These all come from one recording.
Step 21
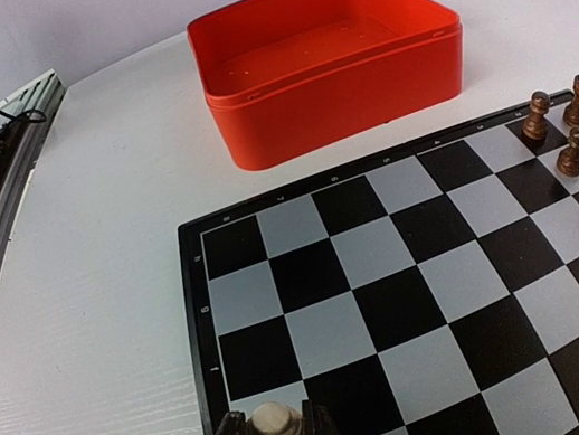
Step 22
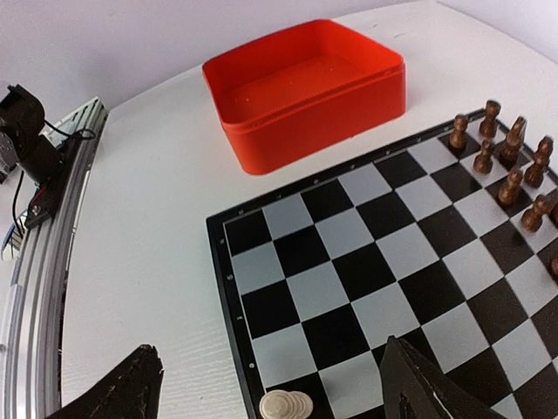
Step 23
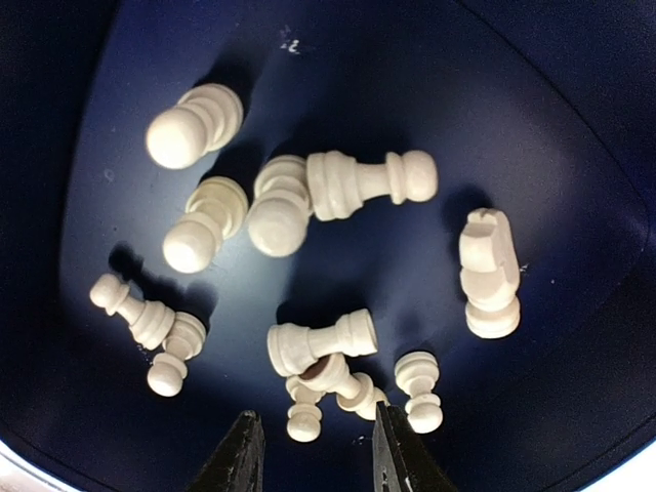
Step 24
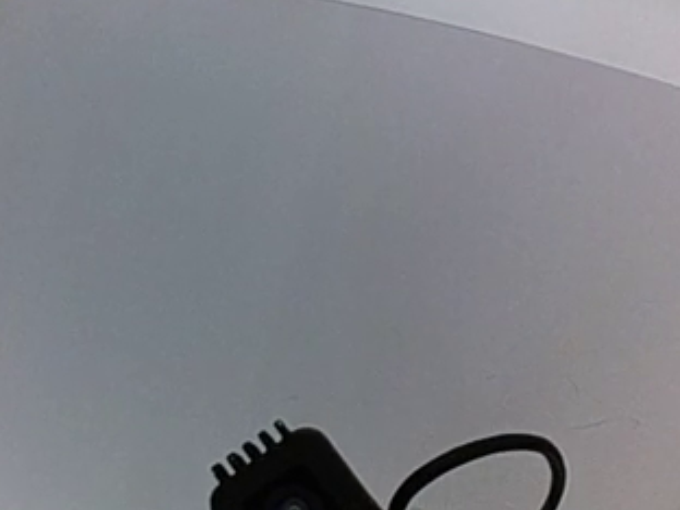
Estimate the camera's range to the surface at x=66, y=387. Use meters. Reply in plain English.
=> From the lens, the surface at x=66, y=387 is about 0.738 m away.
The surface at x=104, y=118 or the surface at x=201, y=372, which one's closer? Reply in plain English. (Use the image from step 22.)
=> Of the surface at x=201, y=372 and the surface at x=104, y=118, the one in front from the camera's view is the surface at x=201, y=372.
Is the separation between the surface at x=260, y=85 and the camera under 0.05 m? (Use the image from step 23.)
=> no
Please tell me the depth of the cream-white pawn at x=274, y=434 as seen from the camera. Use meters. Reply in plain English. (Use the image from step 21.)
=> In camera coordinates, the cream-white pawn at x=274, y=434 has a depth of 0.081 m.
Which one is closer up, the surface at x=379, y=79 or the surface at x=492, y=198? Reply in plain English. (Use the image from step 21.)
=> Of the surface at x=379, y=79 and the surface at x=492, y=198, the camera is closer to the surface at x=492, y=198.
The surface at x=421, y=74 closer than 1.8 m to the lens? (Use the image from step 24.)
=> yes
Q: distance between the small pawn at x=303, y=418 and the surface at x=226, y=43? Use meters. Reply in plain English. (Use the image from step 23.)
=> The distance of the small pawn at x=303, y=418 from the surface at x=226, y=43 is about 0.109 m.
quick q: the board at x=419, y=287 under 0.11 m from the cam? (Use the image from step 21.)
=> no
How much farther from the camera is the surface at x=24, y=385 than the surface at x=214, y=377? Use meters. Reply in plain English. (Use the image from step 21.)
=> Along the optical axis, the surface at x=24, y=385 is offset behind the surface at x=214, y=377 by 0.034 m.
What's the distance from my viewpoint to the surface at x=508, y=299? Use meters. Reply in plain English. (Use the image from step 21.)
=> The surface at x=508, y=299 is at a depth of 0.143 m.
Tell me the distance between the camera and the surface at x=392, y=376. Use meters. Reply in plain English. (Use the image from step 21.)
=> The surface at x=392, y=376 sits 0.137 m from the camera.
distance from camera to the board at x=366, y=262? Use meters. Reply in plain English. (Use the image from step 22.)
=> In camera coordinates, the board at x=366, y=262 has a depth of 0.181 m.
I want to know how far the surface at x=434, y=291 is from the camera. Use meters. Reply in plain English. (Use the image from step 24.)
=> From where the picture was taken, the surface at x=434, y=291 is about 0.720 m away.
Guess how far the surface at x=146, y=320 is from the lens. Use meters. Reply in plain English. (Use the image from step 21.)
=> The surface at x=146, y=320 appears at a camera distance of 0.199 m.
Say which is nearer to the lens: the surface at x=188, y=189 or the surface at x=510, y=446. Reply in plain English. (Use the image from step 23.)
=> Of the surface at x=188, y=189 and the surface at x=510, y=446, the camera is closer to the surface at x=188, y=189.
